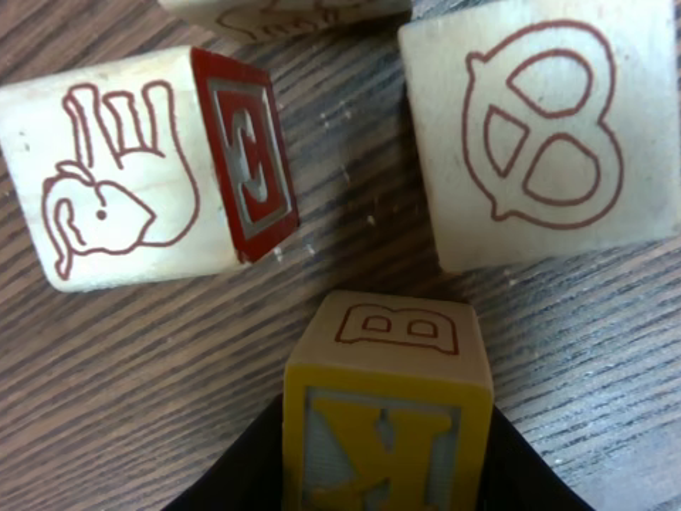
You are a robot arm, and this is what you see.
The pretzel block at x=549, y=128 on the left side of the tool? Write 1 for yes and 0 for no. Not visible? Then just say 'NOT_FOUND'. 0
